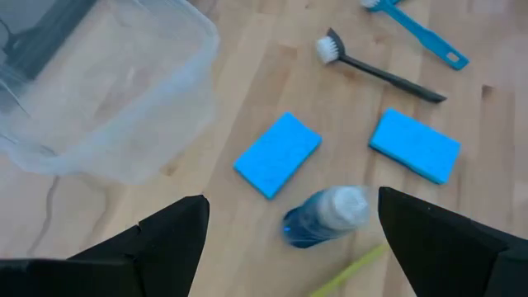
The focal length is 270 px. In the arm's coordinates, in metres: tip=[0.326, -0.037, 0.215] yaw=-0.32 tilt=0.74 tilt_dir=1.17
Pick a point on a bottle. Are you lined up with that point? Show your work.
Bottle: at (327, 216)
Spot straight below the gripper: (261, 239)
Offset right in the image ≈ 0.036 m
Offset up in the image ≈ 0.003 m
Image right, in the arm's axes = (cos(yaw), sin(yaw)) = (cos(-0.32), sin(-0.32)) = (0.949, -0.315)
Image up, in the arm's axes = (-sin(yaw), cos(yaw)) = (0.315, 0.949)
Move = offset right × image right + offset up × image up = 0.036 × (0.949, -0.315) + 0.003 × (0.315, 0.949) = (0.035, -0.008) m
Goal = tip + move = (0.326, -0.037) + (0.035, -0.008) = (0.361, -0.045) m
Distance to move = √(0.035² + (-0.008)²) = 0.036 m
Lined up (within 0.02 m)? 0.036 ≥ 0.02, so no
